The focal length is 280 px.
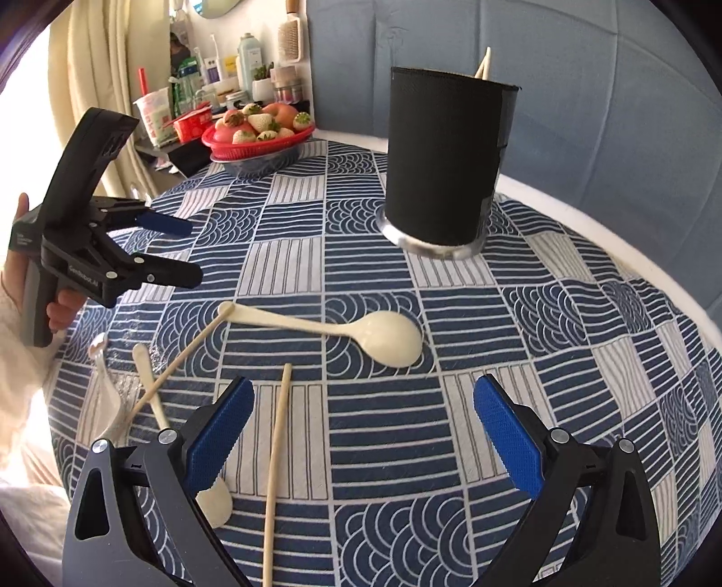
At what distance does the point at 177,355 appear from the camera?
174 mm

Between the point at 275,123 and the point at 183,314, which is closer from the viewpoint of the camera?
the point at 183,314

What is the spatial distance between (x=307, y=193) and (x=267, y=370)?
23.3 centimetres

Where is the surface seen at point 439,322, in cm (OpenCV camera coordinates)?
(5.8, 1.6, 19.6)

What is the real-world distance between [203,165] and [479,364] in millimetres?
548

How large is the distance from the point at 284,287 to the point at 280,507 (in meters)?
0.161

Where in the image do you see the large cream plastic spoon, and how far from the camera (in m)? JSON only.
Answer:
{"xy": [330, 332], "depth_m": 0.184}

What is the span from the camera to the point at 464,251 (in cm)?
24.0

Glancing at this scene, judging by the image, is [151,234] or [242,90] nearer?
[151,234]

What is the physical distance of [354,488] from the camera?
0.123 metres

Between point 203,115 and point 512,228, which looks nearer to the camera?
point 512,228

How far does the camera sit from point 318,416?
15.2cm

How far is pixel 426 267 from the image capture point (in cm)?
23.3

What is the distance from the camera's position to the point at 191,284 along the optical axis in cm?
16.4

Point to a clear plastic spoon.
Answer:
(106, 384)

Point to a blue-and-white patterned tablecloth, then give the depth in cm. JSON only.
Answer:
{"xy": [564, 325], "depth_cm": 18.8}

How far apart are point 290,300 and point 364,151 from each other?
0.326 metres

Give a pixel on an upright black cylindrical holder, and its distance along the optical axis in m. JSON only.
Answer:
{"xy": [445, 158], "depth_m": 0.180}

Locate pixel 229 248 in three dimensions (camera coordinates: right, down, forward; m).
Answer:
(-0.133, -0.053, 0.256)

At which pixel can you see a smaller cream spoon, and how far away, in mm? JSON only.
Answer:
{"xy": [143, 363], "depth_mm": 164}

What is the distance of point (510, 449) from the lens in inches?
2.86

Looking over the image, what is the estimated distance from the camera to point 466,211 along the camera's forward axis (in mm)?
212

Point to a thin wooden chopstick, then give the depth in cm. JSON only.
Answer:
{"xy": [274, 469], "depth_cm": 12.8}
